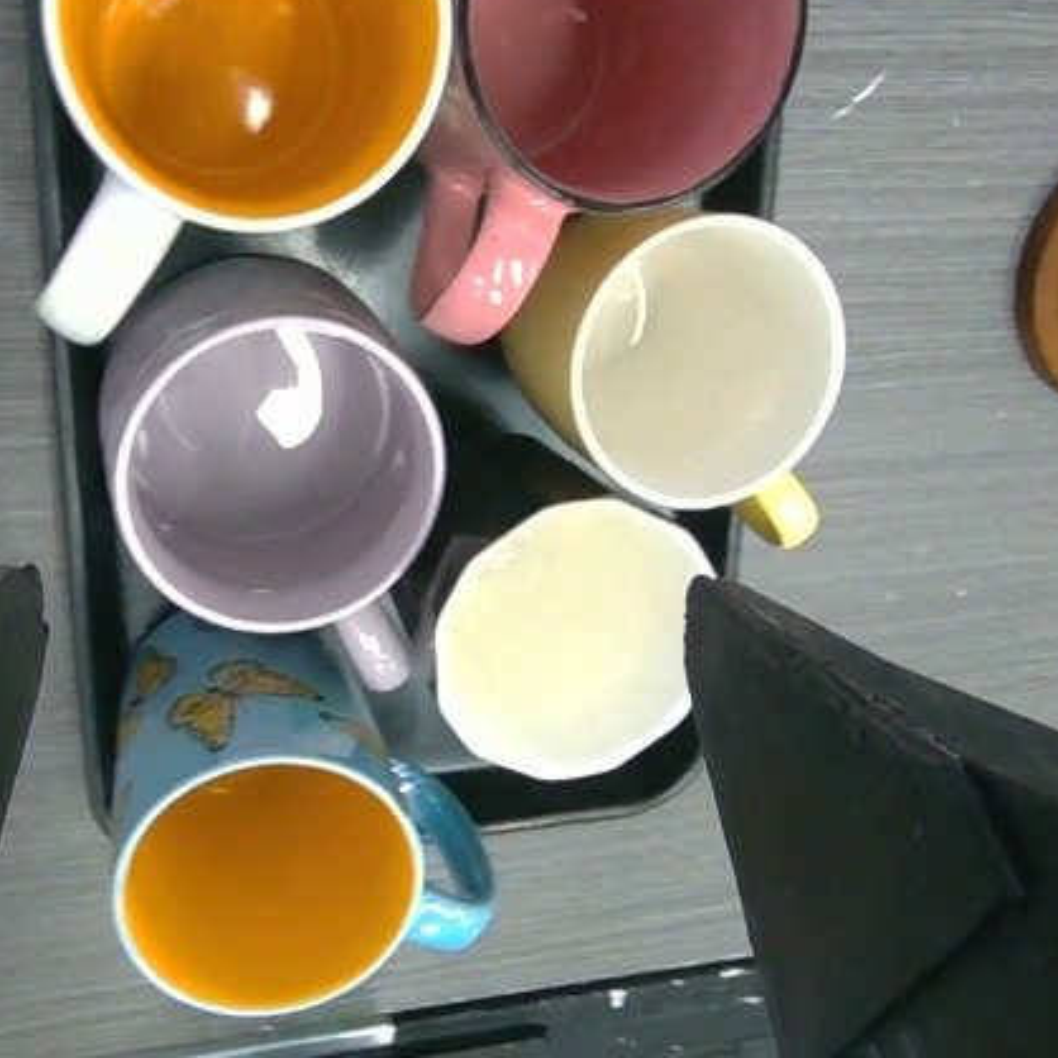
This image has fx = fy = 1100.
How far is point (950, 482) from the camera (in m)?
0.449
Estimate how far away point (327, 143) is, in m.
0.315
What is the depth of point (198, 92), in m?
0.340
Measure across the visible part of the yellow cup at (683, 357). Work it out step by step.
Physical size: about 7.9 cm
Edge pixels: (638, 496), (731, 215)
Size in the image = sqrt((731 - 638)^2 + (496 - 215)^2) = 296 px
